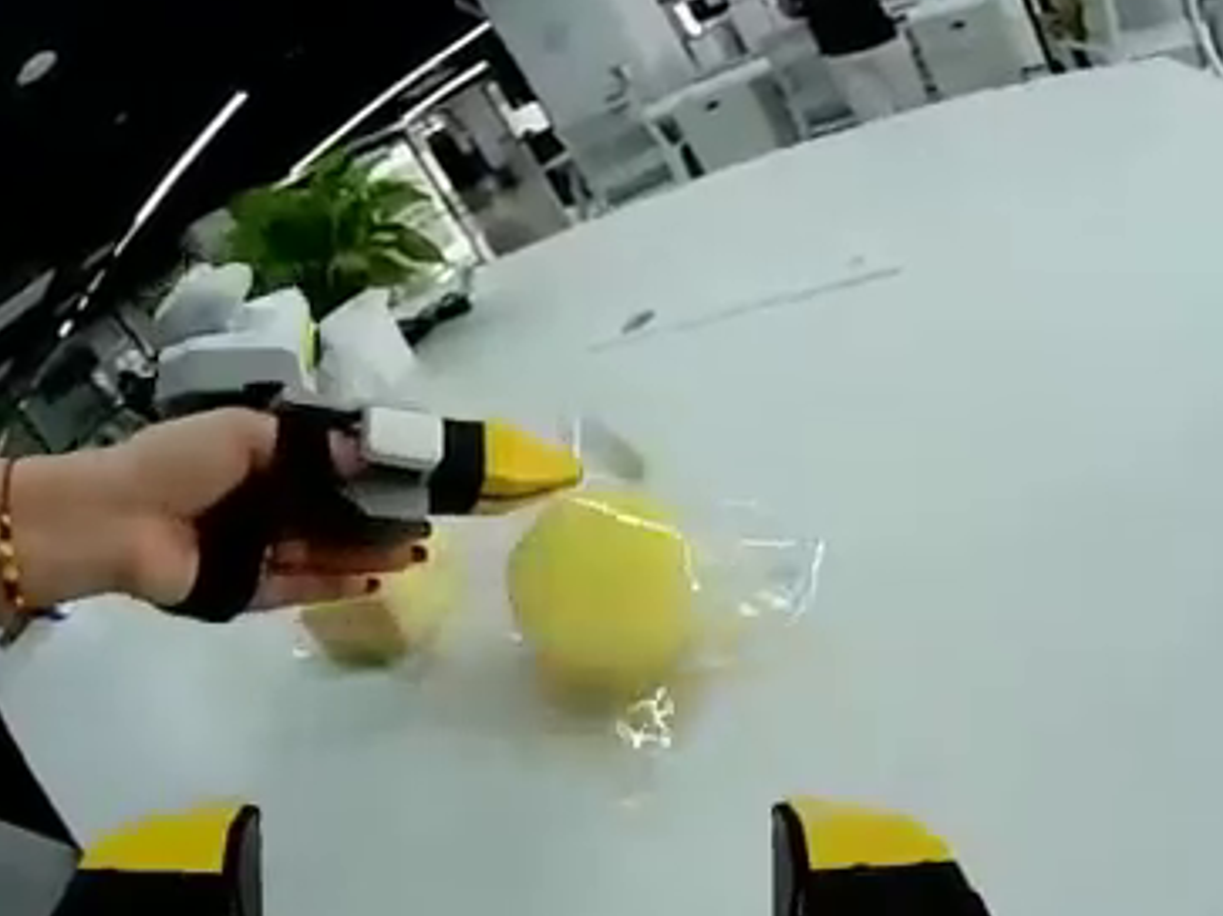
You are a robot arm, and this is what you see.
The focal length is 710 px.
<question>Can I get the width of the rounded yellow silicone block near (601, 570)?
1) 7.1cm
2) 14.5cm</question>
<answer>1</answer>
<question>Can you tell me which is farther away, the rounded yellow silicone block near (601, 570) or the potted plant?
1) the rounded yellow silicone block
2) the potted plant</question>
<answer>2</answer>
<question>Using depth, how far is the rounded yellow silicone block near (601, 570) from the potted plant near (331, 234)?
1) 153.5cm
2) 73.3cm</question>
<answer>2</answer>
